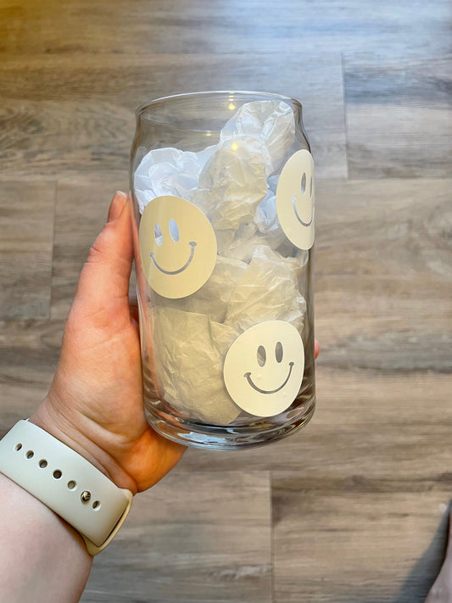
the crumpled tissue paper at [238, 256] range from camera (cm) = 30.4
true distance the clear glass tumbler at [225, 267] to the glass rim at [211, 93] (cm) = 6.9
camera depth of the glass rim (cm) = 31.1
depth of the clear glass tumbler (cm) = 30.3
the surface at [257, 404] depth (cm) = 31.1
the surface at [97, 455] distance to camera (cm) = 37.9
